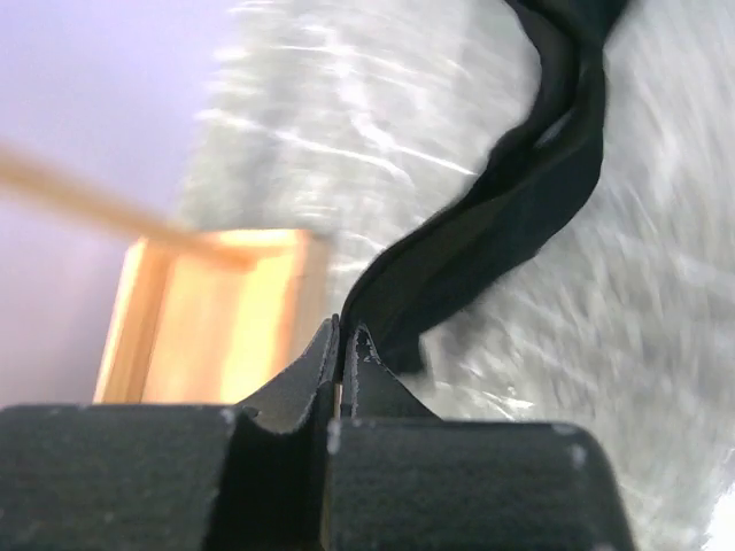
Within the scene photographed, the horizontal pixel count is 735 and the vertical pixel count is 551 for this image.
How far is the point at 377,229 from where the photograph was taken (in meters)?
0.443

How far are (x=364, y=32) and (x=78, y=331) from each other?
0.473 m

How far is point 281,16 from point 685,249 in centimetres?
54.5

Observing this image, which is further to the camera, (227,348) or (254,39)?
(254,39)

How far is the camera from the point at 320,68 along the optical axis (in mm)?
535

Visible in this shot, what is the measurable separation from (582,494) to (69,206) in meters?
0.395

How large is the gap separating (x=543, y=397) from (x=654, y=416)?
0.238 ft

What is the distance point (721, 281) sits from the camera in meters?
0.314

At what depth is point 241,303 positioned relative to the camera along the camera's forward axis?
482 mm

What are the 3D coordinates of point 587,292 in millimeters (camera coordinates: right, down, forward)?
(173, 11, 349)

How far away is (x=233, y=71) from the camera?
60.2 cm

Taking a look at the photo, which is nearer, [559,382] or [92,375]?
[559,382]

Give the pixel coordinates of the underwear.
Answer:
[523, 184]

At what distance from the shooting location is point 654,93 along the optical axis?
36.8 centimetres

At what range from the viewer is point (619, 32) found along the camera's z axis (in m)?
0.394

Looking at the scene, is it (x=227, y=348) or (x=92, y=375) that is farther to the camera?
(x=92, y=375)

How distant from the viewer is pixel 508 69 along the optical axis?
0.431m

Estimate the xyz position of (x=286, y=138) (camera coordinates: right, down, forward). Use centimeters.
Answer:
(-9.3, -16.5, 52.8)
